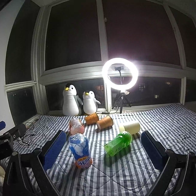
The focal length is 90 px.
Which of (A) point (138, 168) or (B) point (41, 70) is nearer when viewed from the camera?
(A) point (138, 168)

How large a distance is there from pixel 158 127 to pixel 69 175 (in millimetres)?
531

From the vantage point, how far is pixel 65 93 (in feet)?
2.55

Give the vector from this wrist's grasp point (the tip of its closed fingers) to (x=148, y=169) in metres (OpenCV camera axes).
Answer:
(0.166, 0.202, 0.088)

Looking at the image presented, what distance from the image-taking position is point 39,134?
0.50 m

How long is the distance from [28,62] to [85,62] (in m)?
0.63

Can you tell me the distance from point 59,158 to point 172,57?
1278 mm

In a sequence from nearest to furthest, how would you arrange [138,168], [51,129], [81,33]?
[138,168] < [51,129] < [81,33]

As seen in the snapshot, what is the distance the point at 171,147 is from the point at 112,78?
2.269 ft

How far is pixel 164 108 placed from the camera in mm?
658

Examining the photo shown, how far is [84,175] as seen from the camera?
23.5cm

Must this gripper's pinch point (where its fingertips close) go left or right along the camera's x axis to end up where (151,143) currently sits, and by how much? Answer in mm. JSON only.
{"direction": "right", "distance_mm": 47}

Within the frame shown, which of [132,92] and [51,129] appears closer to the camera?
[51,129]

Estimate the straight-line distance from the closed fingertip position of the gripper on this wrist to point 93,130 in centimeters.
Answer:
44.1

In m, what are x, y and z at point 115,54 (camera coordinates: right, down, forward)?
(0.152, -0.399, 0.777)

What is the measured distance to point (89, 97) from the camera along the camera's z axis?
0.78 meters

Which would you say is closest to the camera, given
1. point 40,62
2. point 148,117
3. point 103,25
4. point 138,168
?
point 138,168

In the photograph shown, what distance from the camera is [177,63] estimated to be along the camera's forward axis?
2.337 feet

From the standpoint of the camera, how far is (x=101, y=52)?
29.71 inches

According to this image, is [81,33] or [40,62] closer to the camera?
[81,33]

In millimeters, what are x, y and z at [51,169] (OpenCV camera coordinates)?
(-187, 272, 247)

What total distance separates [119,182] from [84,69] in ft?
2.66

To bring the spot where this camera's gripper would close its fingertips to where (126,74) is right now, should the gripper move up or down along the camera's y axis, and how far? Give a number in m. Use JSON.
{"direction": "up", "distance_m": 0.251}

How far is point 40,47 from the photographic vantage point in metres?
0.77

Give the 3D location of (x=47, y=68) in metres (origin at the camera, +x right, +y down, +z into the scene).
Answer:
(-0.538, -0.317, 0.848)

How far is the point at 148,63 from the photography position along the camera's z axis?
754 mm

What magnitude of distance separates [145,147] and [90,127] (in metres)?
0.52
